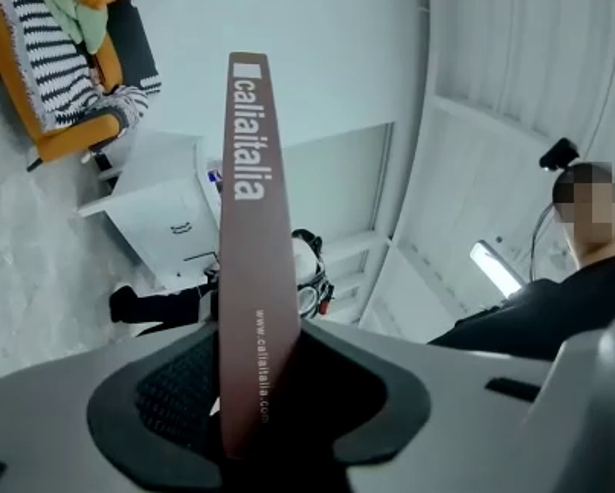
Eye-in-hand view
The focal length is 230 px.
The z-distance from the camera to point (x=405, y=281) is 327.6 cm.
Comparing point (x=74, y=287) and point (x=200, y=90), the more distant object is point (x=200, y=90).
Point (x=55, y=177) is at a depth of 69.9 cm.
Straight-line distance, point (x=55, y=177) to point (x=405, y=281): 378.3 cm.
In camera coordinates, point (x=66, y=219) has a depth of 77.1 cm.
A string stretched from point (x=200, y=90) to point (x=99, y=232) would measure 112.3 cm.
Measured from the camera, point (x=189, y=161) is 113.4 cm away.
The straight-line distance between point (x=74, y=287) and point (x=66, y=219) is 36.7 cm.
